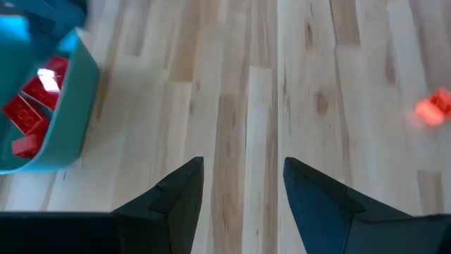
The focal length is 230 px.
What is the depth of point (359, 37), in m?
0.36
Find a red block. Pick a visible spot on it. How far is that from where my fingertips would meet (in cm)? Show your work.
Where the fingertips would meet: pixel (248, 169), depth ~ 11.0 cm
Red block: pixel (24, 113), depth ~ 32.6 cm
Ahead = object depth - fingertip depth = 32.6 - 11.0 = 21.6 cm
Right of the fingertips ~ -30.3 cm
Down from the fingertips ~ -4.1 cm
Total distance = sqrt(ahead**2 + right**2 + down**2) = sqrt(21.6**2 + (-30.3)**2 + (-4.1)**2) = 37.4 cm
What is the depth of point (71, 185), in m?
0.31
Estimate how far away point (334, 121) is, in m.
0.32
